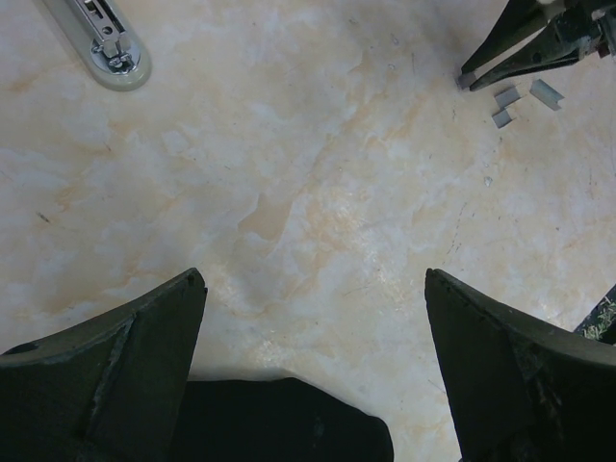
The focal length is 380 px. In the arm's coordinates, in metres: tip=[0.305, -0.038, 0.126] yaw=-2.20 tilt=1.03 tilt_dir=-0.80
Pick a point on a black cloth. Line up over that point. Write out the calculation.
Black cloth: at (279, 421)
Going straight down, the gripper lands at: (272, 282)
Error right in the picture ≈ 0.003 m
Error up in the picture ≈ -0.088 m
Picture right, in the arm's axes = (cos(yaw), sin(yaw)) = (cos(-2.20), sin(-2.20)) = (-0.589, -0.808)
Picture up, in the arm's axes = (-sin(yaw), cos(yaw)) = (0.808, -0.589)
Move = error right · picture right + error up · picture up = 0.003 · (-0.589, -0.808) + (-0.088) · (0.808, -0.589) = (-0.073, 0.049) m
Goal = tip + move = (0.305, -0.038) + (-0.073, 0.049) = (0.232, 0.011) m
Length of the move = √((-0.073)² + 0.049²) = 0.088 m
Lined up already (within 0.02 m)? 0.088 ≥ 0.02, so no
